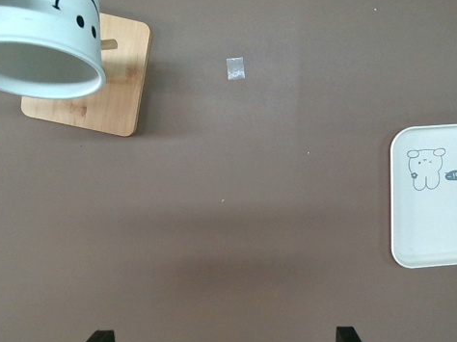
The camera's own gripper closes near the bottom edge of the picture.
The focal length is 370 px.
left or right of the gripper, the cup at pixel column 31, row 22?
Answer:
left
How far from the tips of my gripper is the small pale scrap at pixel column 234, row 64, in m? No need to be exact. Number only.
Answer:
0.45
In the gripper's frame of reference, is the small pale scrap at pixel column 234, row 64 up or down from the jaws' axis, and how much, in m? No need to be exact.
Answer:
0.22 up
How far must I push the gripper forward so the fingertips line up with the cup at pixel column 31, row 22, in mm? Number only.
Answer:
92
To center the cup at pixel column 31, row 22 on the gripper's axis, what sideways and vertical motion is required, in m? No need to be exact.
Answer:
0.13 left / 0.17 up
